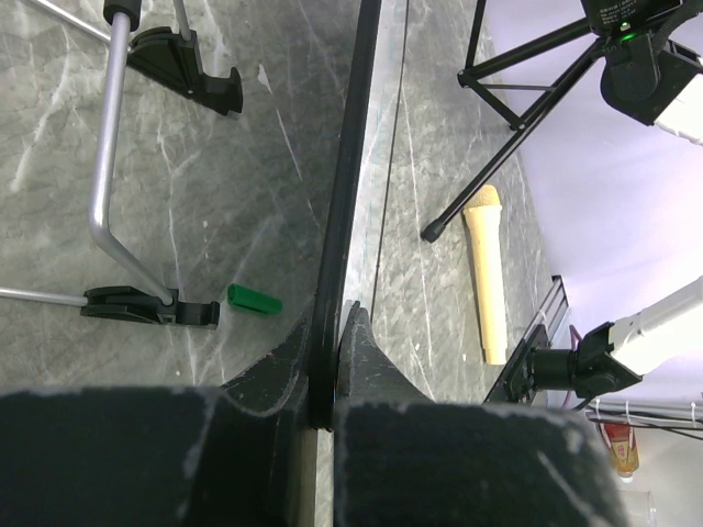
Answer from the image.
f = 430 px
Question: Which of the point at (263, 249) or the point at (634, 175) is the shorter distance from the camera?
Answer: point at (263, 249)

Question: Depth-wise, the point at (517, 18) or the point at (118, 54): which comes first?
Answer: point at (118, 54)

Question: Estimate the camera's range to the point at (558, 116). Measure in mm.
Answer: 789

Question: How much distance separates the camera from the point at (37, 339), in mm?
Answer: 205

